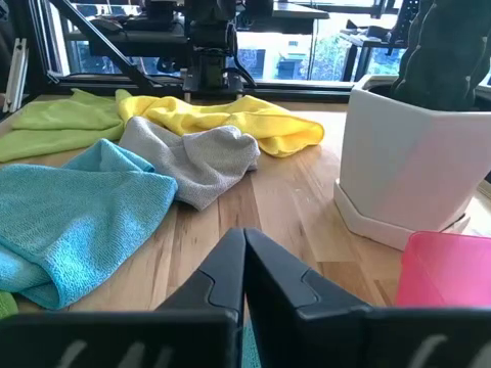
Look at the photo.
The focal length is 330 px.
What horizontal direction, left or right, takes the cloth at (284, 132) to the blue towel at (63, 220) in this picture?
left
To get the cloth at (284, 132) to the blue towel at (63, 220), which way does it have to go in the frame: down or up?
down
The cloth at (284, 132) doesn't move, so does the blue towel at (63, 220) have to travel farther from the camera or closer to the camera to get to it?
farther
